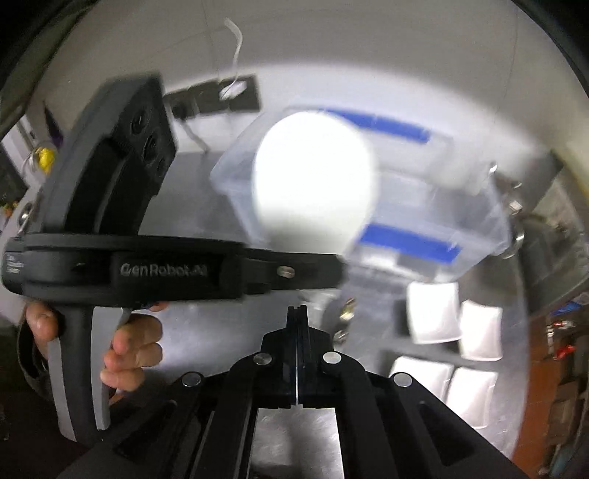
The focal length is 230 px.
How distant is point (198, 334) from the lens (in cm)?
33.2

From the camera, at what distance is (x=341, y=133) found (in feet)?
0.483

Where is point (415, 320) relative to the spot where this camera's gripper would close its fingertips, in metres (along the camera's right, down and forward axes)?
(0.183, 0.074, 0.175)

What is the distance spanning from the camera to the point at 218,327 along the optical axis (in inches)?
13.30

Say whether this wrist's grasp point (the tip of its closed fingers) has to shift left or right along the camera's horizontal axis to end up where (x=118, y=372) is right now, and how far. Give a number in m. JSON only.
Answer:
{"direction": "left", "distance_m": 0.120}

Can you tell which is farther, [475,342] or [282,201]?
[475,342]

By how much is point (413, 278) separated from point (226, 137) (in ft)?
1.809

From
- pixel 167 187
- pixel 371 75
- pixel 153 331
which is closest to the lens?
pixel 153 331

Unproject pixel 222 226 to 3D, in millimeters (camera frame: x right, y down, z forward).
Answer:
(-143, -44, 431)

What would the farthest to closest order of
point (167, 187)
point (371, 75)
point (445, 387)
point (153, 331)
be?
point (167, 187) > point (371, 75) > point (445, 387) > point (153, 331)

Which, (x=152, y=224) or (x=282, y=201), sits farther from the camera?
(x=152, y=224)

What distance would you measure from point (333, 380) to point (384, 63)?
49.3 centimetres

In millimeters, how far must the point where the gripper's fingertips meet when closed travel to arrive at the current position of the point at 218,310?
263

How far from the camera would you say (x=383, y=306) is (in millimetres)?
335

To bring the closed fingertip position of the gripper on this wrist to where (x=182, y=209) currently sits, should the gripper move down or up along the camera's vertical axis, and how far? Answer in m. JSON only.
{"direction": "up", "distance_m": 0.127}

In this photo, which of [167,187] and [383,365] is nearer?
[383,365]

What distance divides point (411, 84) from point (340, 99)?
15.9 centimetres

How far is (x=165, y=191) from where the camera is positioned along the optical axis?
19.83 inches

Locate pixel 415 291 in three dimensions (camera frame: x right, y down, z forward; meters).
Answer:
(0.188, 0.066, 0.319)

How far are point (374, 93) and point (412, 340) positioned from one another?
18.53 inches

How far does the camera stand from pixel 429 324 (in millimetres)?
300

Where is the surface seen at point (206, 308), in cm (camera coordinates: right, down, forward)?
(-14.9, 10.0, 35.2)

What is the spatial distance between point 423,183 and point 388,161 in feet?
0.347

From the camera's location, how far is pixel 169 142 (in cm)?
11.2

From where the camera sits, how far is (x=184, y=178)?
52.1 centimetres

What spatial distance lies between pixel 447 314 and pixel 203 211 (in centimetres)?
50.5

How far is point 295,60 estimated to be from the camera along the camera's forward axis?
348mm
